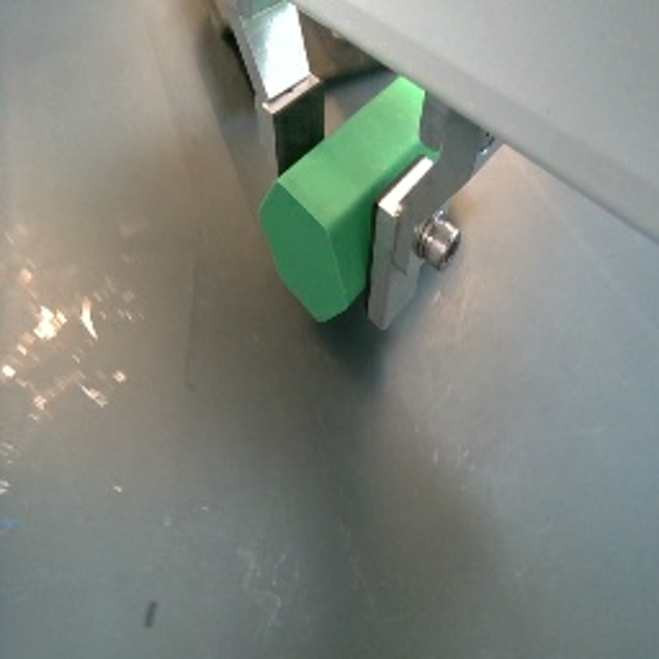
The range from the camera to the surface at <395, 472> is 5.3 in.
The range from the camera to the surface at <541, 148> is 2.6 in.
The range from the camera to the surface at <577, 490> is 5.3 in.
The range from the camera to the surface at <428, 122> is 4.1 in.
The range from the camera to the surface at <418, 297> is 6.5 in.
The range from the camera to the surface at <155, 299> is 6.3 in.
